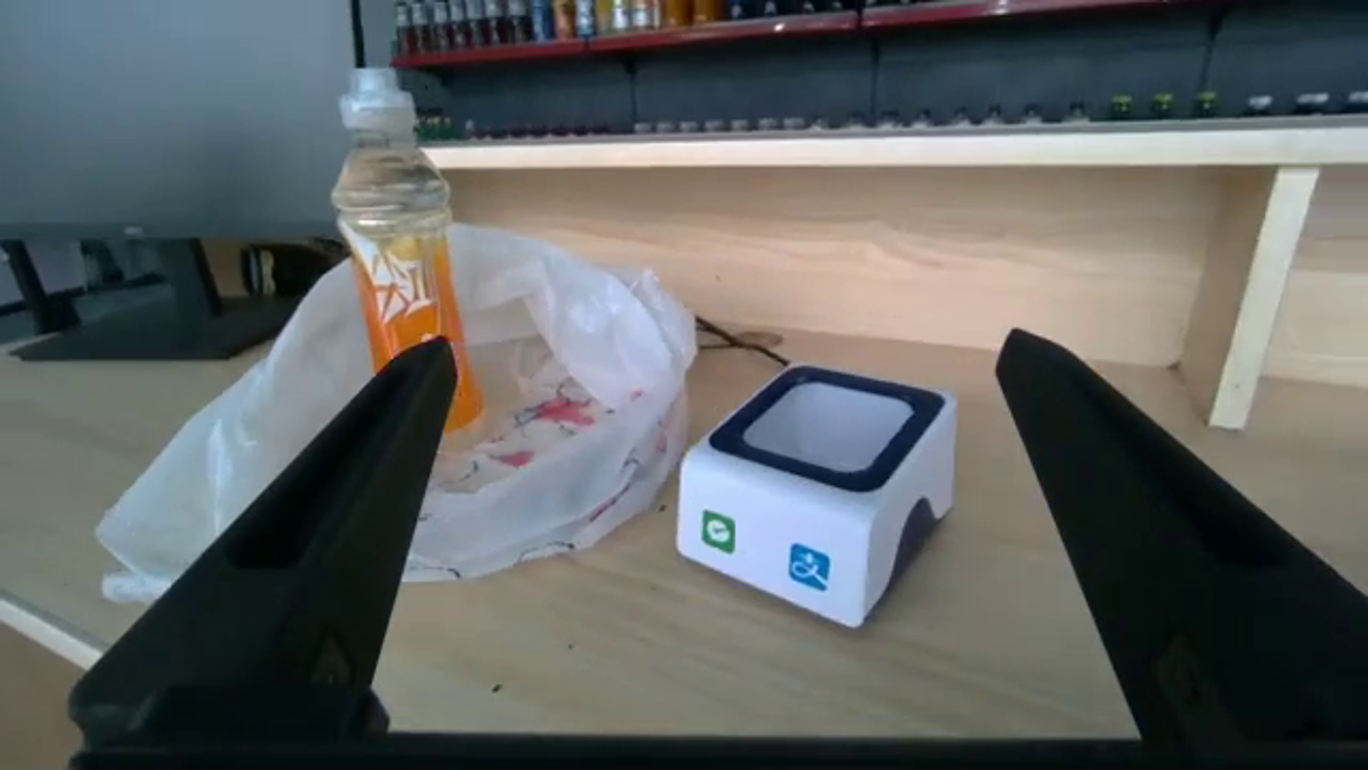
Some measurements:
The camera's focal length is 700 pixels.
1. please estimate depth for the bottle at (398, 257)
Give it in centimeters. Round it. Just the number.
41
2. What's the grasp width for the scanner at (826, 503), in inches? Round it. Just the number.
4
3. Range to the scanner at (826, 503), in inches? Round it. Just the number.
11
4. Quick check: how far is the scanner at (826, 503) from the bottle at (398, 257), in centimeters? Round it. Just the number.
29
